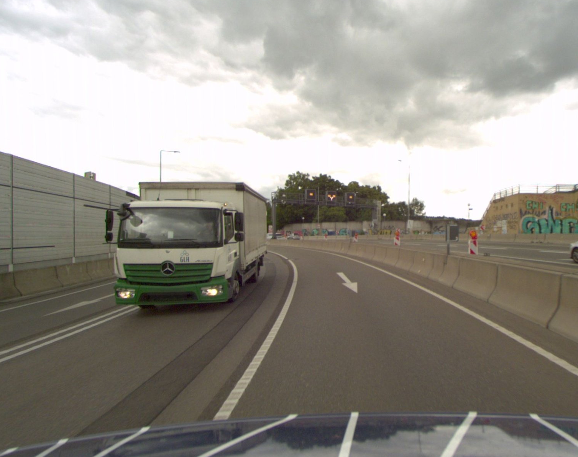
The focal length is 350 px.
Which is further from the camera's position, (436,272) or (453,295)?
(436,272)

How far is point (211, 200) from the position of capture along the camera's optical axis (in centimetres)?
958

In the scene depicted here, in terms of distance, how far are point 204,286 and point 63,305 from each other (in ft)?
19.6

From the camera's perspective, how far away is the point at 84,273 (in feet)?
55.7

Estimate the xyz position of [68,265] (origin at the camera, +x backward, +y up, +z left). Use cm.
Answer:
(-1852, -176, 986)

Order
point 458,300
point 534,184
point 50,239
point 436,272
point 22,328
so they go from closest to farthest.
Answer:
point 458,300 → point 22,328 → point 436,272 → point 50,239 → point 534,184

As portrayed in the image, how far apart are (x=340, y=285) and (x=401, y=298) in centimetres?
292

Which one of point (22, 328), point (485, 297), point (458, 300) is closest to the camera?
point (485, 297)

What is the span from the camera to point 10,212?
1495 cm

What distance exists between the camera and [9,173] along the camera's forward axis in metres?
14.9

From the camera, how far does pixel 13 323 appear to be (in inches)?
370

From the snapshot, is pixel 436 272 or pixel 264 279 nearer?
pixel 436 272

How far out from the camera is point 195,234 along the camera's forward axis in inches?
371

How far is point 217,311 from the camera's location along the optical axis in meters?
8.71

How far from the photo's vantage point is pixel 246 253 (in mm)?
9724

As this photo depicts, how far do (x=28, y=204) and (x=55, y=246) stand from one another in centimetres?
236

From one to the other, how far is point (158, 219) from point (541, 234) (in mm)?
32278

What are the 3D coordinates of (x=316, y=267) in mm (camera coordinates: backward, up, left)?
(-17300, -1945, -1540)

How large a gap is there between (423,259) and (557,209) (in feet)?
85.3

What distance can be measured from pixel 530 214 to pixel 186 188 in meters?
31.3

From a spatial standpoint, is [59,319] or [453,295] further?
[59,319]

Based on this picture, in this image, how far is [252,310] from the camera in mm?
8445

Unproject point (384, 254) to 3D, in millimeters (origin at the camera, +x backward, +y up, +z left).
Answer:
(-16865, -1323, -4915)
